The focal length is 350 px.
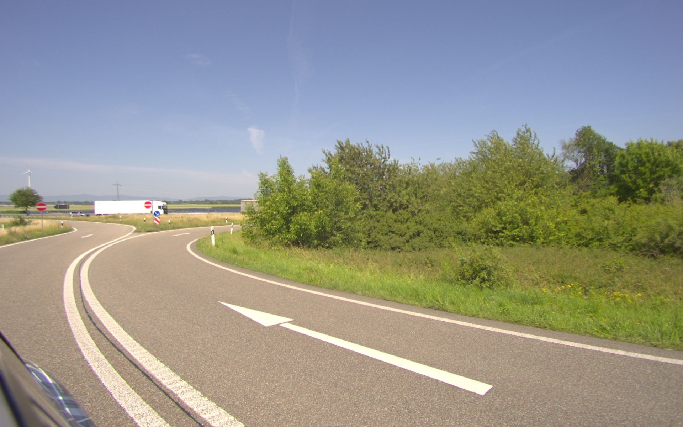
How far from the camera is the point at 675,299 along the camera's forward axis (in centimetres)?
584

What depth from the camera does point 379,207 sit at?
2674 centimetres

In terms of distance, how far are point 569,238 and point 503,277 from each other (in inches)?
663

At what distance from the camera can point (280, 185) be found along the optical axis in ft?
56.4

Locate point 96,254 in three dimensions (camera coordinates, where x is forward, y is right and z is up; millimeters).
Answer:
(15035, -10130, -1750)

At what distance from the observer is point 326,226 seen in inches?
671

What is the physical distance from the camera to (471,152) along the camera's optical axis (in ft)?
105

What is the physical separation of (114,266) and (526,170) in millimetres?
27207

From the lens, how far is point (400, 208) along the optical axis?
27.7 m

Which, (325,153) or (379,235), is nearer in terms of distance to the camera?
(379,235)

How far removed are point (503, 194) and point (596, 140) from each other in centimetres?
4754

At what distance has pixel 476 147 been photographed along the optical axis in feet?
105

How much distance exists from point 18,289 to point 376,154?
23927mm

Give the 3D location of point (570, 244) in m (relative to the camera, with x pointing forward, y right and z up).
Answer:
(19.44, 12.83, -1.75)

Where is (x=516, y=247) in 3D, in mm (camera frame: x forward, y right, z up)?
(20098, 10209, -1949)

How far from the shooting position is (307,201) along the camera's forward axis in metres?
18.5

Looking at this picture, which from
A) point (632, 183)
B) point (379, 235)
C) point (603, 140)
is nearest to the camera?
point (379, 235)

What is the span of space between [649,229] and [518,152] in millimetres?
11850

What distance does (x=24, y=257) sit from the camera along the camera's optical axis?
1399cm

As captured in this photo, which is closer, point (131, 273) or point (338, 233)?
point (131, 273)

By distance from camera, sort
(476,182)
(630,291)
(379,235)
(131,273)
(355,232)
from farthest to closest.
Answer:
(476,182), (379,235), (355,232), (131,273), (630,291)

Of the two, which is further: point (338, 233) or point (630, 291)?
point (338, 233)

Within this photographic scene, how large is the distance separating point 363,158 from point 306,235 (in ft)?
45.9
